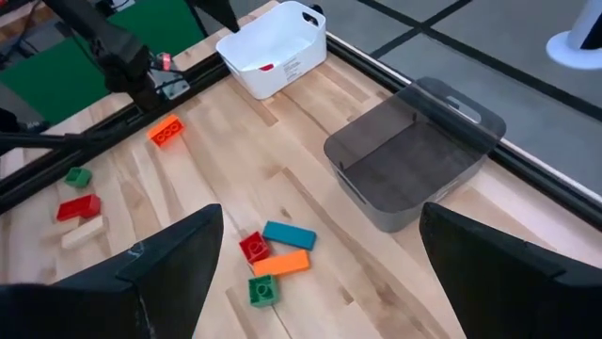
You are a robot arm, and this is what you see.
- wrist cam up-down from the gripper's centerline to the small green cube @ (264, 297): 23 centimeters down.
- hand lateral shift for the blue block @ (283, 234): 3 centimeters left.
- hand move to the red cube @ (254, 245): 7 centimeters left, 19 centimeters down and 26 centimeters forward.
- the orange bar @ (292, 263) offset above or below gripper aim (wrist camera): 20 centimeters down.
